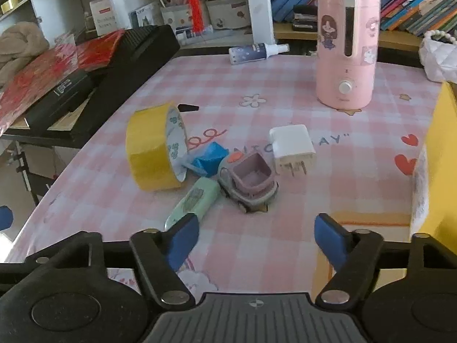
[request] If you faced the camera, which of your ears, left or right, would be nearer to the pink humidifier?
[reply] left
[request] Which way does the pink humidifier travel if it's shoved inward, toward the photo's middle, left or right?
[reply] left
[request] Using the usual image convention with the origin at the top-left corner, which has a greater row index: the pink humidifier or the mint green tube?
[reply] the mint green tube
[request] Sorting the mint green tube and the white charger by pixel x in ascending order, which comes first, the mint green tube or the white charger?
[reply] the mint green tube
